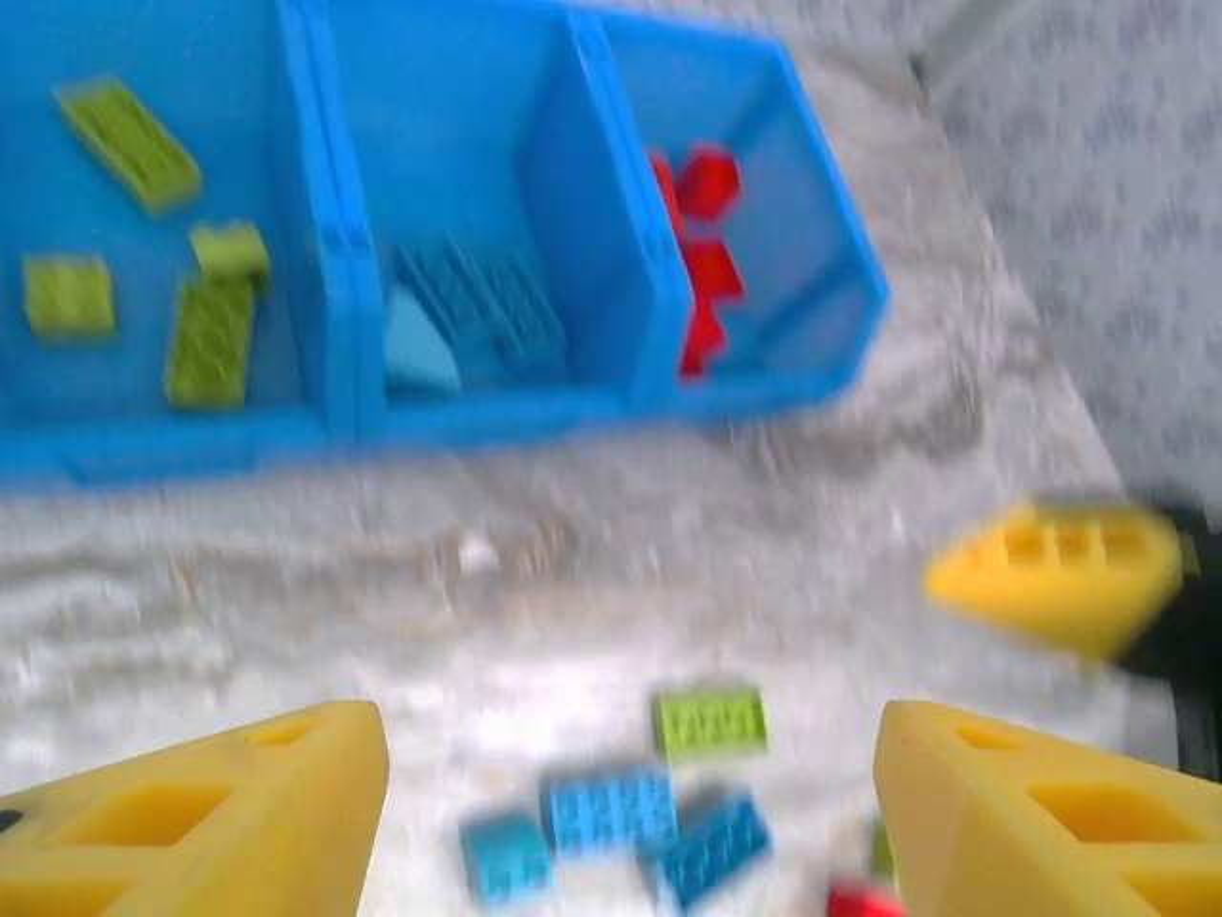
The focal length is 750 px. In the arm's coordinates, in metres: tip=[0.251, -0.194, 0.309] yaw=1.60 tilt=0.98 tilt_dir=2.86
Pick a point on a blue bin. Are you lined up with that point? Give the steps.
Blue bin: at (478, 425)
Spot straight below the gripper: (364, 805)
Offset right in the image: about 0.023 m
Offset up in the image: about 0.168 m
Image right, in the arm's axes = (cos(yaw), sin(yaw)) = (cos(1.60), sin(1.60)) = (-0.029, 1.000)
Image up, in the arm's axes = (-sin(yaw), cos(yaw)) = (-1.000, -0.029)
Move = offset right * image right + offset up * image up = 0.023 * (-0.029, 1.000) + 0.168 * (-1.000, -0.029) = (-0.169, 0.018) m
Goal = tip + move = (0.251, -0.194) + (-0.169, 0.018) = (0.082, -0.176) m
Length of the move = sqrt((-0.169)^2 + 0.018^2) = 0.170 m
Lined up (within 0.02 m)? 0.170 >= 0.02, so no
